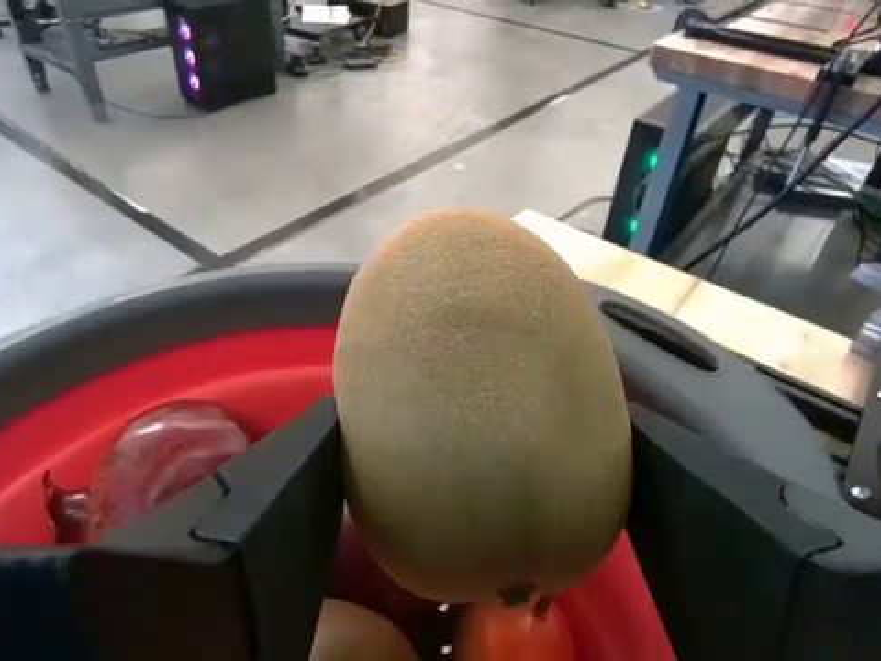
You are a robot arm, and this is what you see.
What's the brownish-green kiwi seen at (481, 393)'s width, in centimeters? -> around 4.4 centimeters
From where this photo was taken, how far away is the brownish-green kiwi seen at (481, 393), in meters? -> around 0.083 meters
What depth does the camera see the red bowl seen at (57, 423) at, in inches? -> around 5.6 inches
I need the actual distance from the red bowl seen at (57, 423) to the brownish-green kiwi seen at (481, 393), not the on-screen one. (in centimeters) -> around 11.4 centimeters
